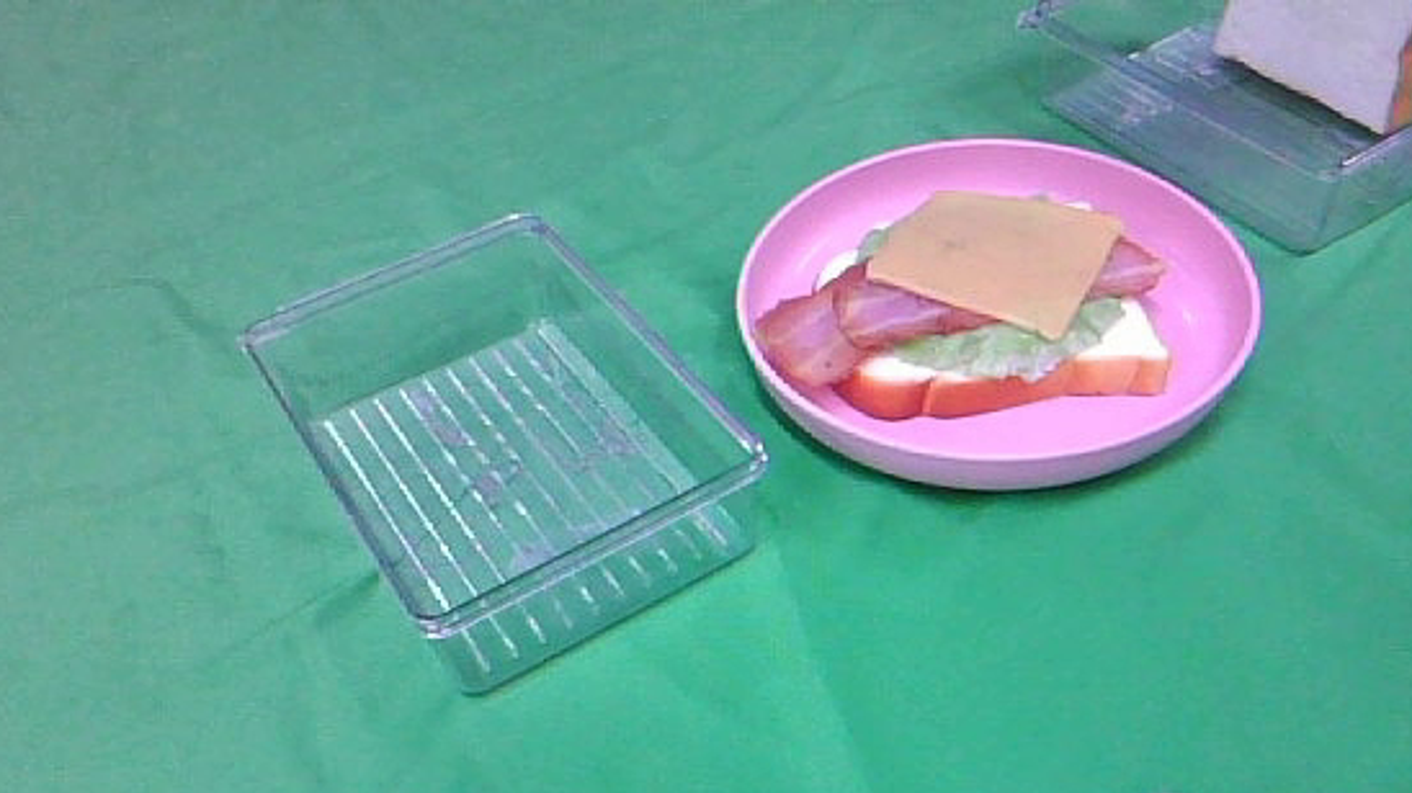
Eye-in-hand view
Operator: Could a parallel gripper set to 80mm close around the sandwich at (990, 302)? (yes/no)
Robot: no
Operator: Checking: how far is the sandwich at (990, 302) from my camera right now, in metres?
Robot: 0.508m
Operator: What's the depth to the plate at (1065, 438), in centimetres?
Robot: 50.0cm
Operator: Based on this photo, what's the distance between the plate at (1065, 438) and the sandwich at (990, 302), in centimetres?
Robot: 6.2cm
